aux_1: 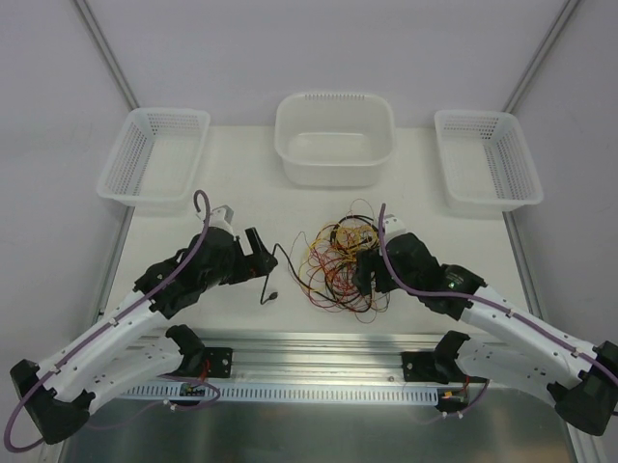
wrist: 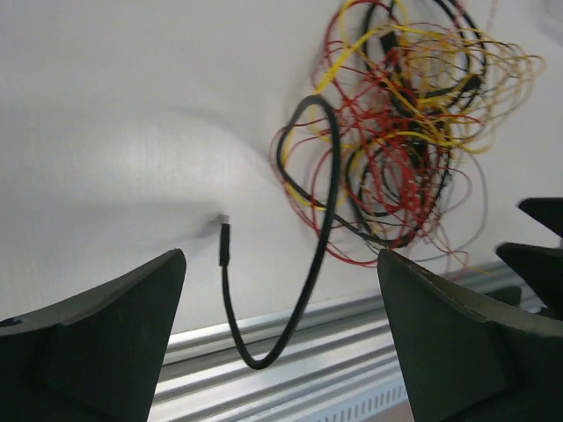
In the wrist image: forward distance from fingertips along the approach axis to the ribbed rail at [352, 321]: 3.0 in
